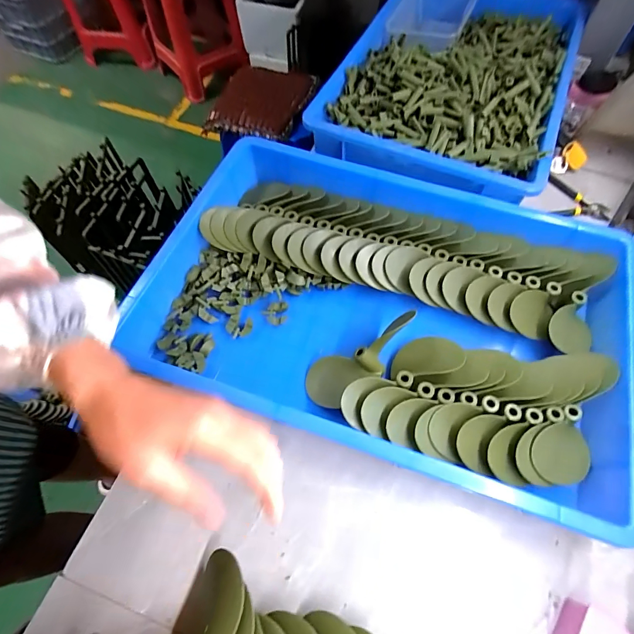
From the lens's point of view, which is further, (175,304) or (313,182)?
(313,182)

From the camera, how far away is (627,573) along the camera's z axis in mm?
353

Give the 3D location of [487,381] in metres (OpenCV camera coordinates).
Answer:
(0.188, 0.071, 0.393)

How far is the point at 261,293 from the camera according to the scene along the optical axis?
504mm

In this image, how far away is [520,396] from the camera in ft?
1.272

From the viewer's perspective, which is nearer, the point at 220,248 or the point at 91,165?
the point at 220,248

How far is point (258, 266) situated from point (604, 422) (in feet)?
1.445

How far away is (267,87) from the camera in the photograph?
3.764 ft

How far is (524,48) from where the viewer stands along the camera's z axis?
658 mm

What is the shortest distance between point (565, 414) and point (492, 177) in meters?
0.327

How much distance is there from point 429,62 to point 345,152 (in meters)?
0.232

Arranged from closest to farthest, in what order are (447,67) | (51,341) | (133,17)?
(51,341)
(447,67)
(133,17)

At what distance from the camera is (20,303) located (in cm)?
26.1

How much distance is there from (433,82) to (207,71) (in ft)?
5.482

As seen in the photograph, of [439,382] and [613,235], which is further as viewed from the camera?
[613,235]

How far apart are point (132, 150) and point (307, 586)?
2118mm

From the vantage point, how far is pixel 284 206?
534 mm

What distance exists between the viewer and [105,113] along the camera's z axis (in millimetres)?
2010

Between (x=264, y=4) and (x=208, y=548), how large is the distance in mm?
2053

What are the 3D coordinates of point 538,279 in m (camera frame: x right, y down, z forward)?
(0.289, -0.048, 0.468)

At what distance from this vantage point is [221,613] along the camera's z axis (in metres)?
0.315

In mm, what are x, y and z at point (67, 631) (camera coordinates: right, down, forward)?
(-225, 285, 335)

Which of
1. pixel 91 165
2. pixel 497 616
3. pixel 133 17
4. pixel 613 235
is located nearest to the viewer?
pixel 497 616
